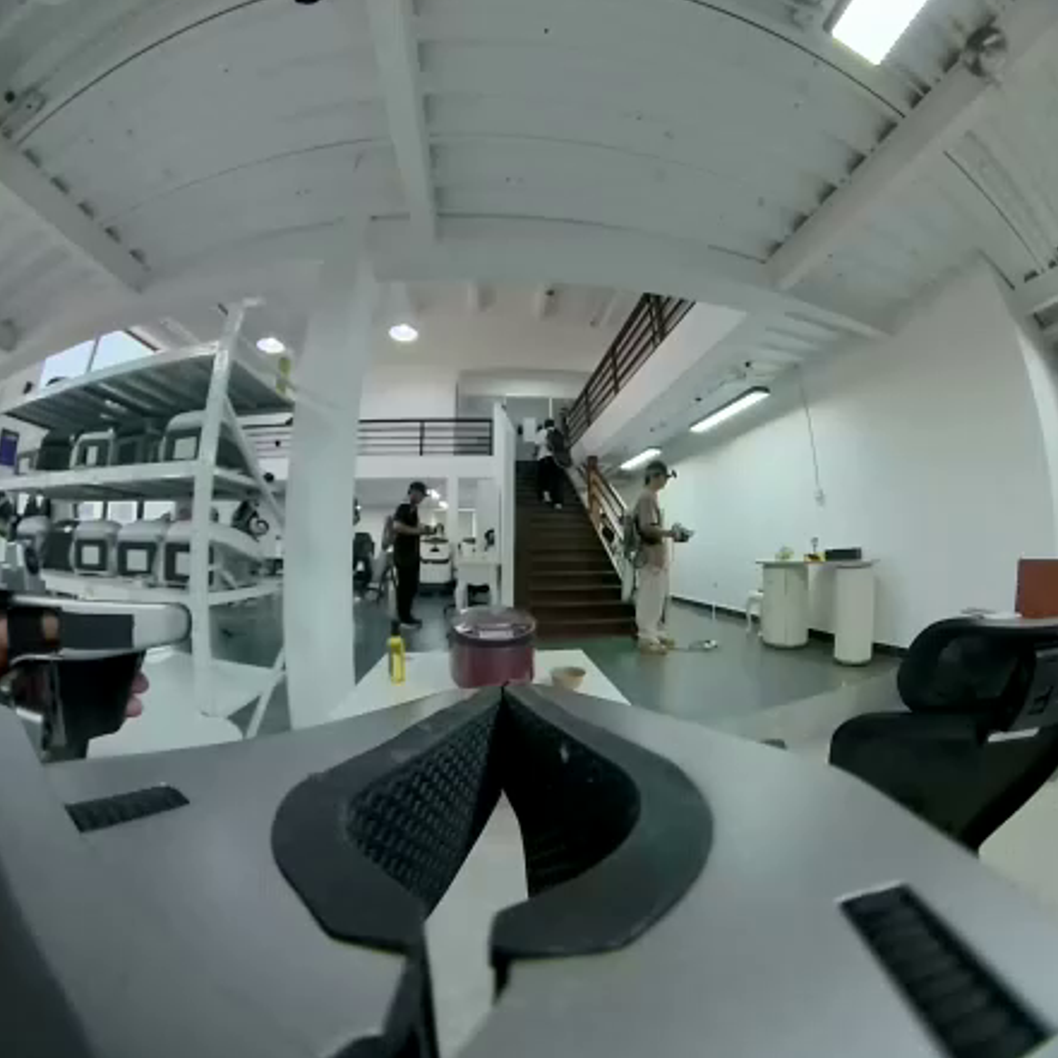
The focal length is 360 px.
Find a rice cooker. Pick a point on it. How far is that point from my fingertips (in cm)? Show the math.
Where the fingertips would meet: pixel (482, 681), depth ~ 10.7 cm
Rice cooker: pixel (493, 648), depth ~ 89.5 cm
Forward = object depth - fingertip depth = 89.5 - 10.7 = 78.8 cm
Right of the fingertips ~ -2.4 cm
Down from the fingertips ~ 30.1 cm
Straight-line distance = sqrt(forward**2 + right**2 + down**2) = sqrt(78.8**2 + (-2.4)**2 + 30.1**2) = 84.4 cm
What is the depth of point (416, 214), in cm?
139.5
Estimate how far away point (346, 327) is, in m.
1.477
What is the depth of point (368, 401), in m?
7.597
